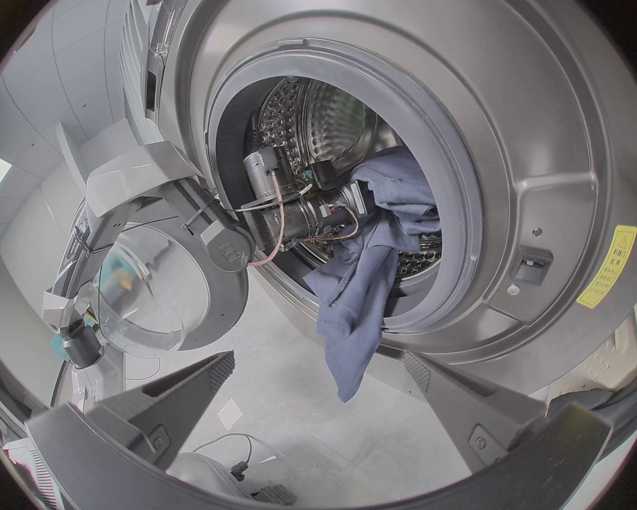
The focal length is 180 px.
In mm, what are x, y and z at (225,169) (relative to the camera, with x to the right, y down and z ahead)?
(-126, -118, 220)

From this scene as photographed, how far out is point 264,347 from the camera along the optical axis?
63.0 cm

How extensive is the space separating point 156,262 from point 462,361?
1.614 feet

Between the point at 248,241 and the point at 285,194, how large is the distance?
0.229 feet

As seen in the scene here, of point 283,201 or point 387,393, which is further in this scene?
point 387,393

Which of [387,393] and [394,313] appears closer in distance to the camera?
[394,313]

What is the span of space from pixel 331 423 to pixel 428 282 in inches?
17.80

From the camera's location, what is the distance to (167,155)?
155mm

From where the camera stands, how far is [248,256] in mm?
213

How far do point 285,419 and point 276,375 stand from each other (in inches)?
5.92

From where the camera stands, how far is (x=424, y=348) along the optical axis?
0.184 metres

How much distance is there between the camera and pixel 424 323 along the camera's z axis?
15.0 cm

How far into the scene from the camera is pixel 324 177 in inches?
8.49

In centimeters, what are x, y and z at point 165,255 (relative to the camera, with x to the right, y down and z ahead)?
(-28.6, -0.2, 27.9)

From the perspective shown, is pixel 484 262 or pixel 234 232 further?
pixel 234 232

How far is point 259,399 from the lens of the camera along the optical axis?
1.548 feet

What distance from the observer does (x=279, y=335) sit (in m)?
0.654

